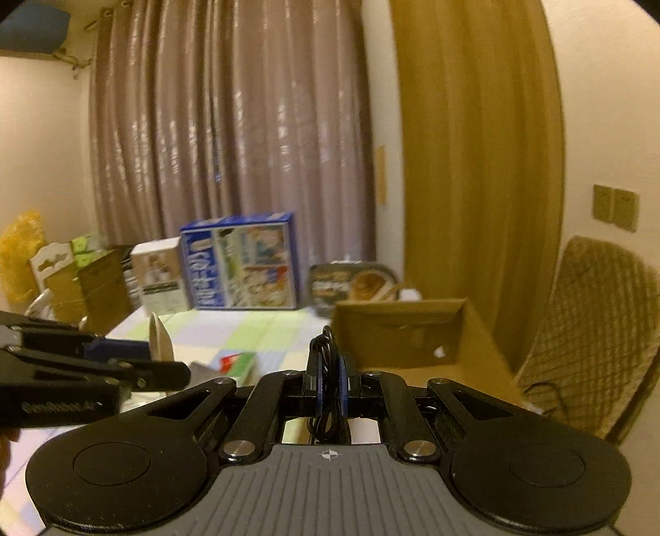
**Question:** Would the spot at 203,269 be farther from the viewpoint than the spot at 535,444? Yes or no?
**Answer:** Yes

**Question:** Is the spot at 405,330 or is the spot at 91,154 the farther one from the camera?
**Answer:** spot at 91,154

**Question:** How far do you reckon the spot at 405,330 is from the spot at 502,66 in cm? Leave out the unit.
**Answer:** 74.4

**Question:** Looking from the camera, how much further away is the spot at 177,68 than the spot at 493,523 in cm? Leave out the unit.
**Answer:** 128.6

